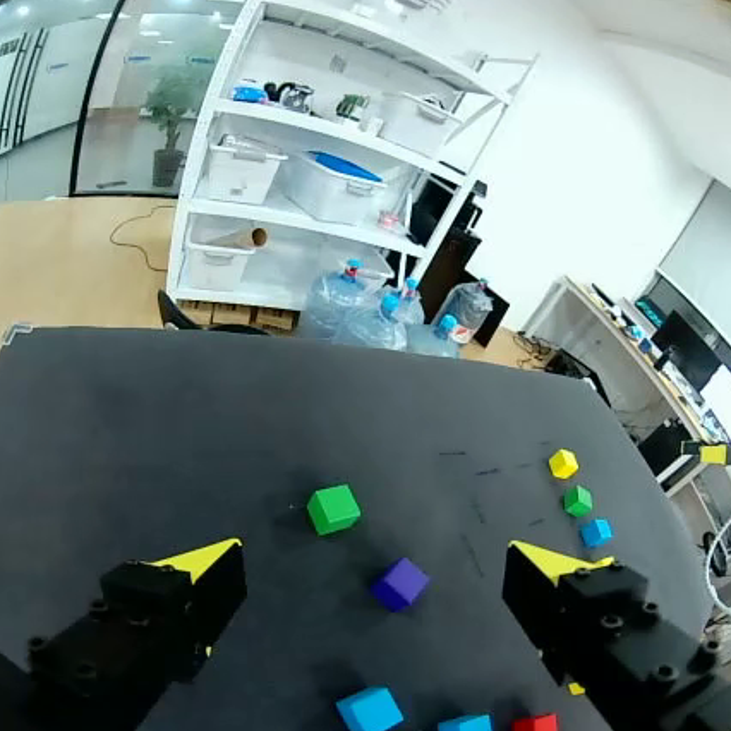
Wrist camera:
Input: As the camera sees it, how much left or right, up or down, and forward or back does the blue cube at pixel (369, 711) need to travel to get to the green cube at pixel (332, 508)? Report lengths in cm. Round it.
Output: Left by 3 cm, up by 12 cm and forward by 10 cm.
Input: Is the green cube at pixel (332, 508) narrow enough for fingers limited to a 5 cm opening?
Output: Yes.
Input: How must the green cube at pixel (332, 508) translate in the camera frame (left/right, up/down, forward/back) to arrive where the purple cube at pixel (404, 582) is? Report lengths in cm. Round it.
Output: Right by 6 cm, down by 6 cm and back by 2 cm.
